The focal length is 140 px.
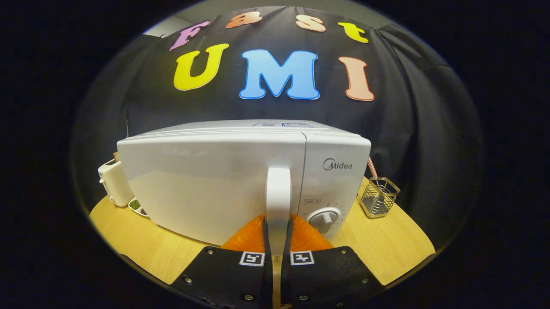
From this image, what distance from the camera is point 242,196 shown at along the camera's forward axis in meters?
0.134

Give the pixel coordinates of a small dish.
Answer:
(139, 205)

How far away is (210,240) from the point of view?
0.180m

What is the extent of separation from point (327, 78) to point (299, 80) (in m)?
0.126

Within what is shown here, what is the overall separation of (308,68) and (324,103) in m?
0.197

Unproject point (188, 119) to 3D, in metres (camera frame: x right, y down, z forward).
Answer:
(-0.429, -0.218, 0.546)

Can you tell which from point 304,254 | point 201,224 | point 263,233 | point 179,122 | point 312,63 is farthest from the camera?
point 179,122

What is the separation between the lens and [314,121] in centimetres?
55.2

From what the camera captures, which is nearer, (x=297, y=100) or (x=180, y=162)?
(x=180, y=162)

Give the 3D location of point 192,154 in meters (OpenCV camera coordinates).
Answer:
(-0.083, -0.006, 0.117)

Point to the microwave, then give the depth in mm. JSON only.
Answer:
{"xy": [223, 180], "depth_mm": 127}

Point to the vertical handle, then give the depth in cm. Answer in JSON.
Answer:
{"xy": [278, 193], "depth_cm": 10.6}

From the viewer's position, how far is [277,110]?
54.2cm

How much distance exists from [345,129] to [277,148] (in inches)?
21.74

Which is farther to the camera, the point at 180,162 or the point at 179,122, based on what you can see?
the point at 179,122

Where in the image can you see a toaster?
(113, 182)

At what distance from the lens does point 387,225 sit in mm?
242

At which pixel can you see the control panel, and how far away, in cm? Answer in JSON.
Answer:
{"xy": [333, 180], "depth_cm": 12.8}

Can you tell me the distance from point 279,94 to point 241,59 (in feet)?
0.919

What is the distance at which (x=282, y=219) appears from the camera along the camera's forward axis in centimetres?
11.1

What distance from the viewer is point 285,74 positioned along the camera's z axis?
1.590 feet

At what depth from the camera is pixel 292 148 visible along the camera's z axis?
4.55 inches
